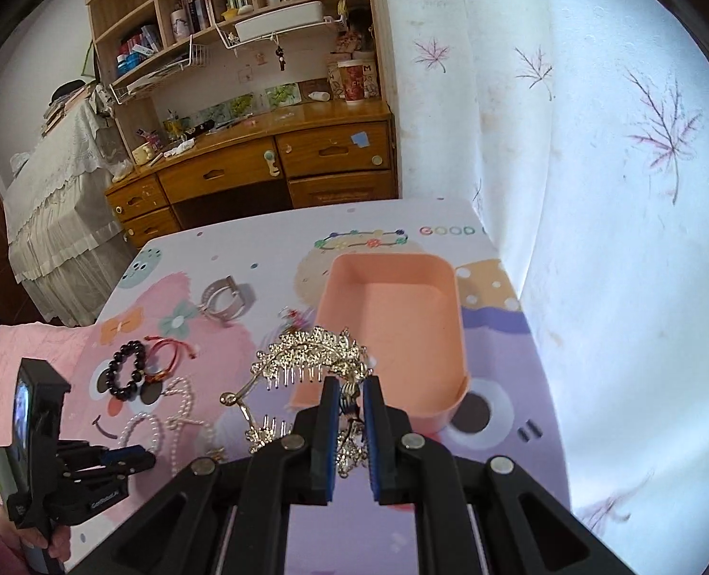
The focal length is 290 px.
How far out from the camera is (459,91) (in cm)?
37.9

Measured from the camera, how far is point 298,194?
36.25 inches

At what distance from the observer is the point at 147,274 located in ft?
1.453

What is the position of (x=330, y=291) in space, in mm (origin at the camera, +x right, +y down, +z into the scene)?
(-24, 4, 292)

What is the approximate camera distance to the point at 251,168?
0.851 metres

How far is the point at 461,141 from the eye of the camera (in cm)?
43.8

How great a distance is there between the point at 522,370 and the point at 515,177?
8.51 inches

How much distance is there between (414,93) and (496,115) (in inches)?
8.39

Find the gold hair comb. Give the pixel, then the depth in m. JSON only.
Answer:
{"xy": [311, 350], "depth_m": 0.137}

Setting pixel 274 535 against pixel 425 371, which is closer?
pixel 274 535

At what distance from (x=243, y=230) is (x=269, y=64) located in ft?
3.491

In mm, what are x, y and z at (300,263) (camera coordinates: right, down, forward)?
(-73, -33, 389)

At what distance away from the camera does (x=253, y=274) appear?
15.28 inches

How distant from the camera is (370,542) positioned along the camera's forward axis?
156mm

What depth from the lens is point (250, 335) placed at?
0.313 metres

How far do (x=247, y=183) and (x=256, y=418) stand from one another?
2.770 feet

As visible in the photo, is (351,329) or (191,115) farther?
(191,115)

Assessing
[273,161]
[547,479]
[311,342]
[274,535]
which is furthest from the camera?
[273,161]
